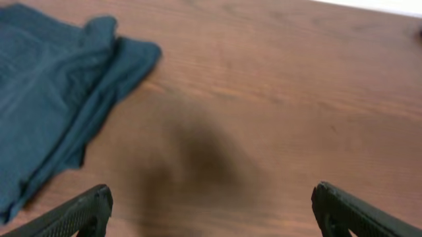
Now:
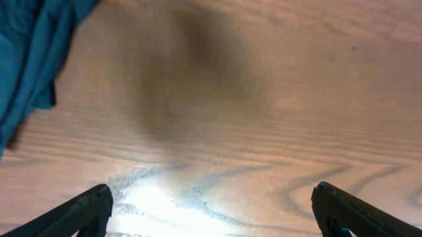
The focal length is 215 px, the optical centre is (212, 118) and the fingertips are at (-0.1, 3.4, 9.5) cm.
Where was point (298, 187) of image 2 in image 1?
out of view
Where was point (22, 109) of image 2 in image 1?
[54, 166]
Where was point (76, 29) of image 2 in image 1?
[115, 106]
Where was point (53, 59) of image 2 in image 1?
[92, 125]
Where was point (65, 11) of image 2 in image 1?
[110, 92]
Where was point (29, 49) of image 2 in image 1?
[77, 115]
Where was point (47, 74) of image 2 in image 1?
[85, 137]
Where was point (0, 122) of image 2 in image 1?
[33, 174]
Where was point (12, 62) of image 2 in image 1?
[61, 122]
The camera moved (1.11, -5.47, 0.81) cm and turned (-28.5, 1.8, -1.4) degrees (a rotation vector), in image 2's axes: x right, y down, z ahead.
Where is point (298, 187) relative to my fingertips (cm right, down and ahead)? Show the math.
In image 1: out of view, so can't triangulate
Depth ≈ 26.7 cm
Right of the camera = (x - centre x) · depth / focal length = (298 - 212) · 26.7 / 215 = 10.7 cm
Down from the camera = (y - centre y) · depth / focal length = (187 - 118) · 26.7 / 215 = 8.6 cm
Offset = (right, down, depth) - fingertips = (10.7, 8.6, 26.7) - (-0.1, 3.4, 9.5) = (10.8, 5.2, 17.2) cm
If I closed now, would that point be between the fingertips? no
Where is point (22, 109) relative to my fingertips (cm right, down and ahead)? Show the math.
In image 1: (54, 166)
Lens distortion: small
Without the rotation = (54, 166) rotated by (28.5, -1.8, 1.4) degrees = (40, 52)
Parallax in y = 52 - 109 = -57 px
Pixels from centre = 52 - 118 = -66 px
Depth = (focal length · move down - pixels from centre · move ahead) / parallax = (215 · (-5.47) - (-66) · 0.81) / (-57) = (-1176.05 - (-53.46)) / (-57) = -1122.59 / (-57) = 19.7 cm
Right of the camera ≈ -17.7 cm
Down from the camera ≈ -0.9 cm
Offset = (right, down, depth) - fingertips = (-17.7, -0.9, 19.7) - (-0.1, 3.4, 9.5) = (-17.6, -4.3, 10.2) cm
If I closed now, would that point be between the fingertips? no
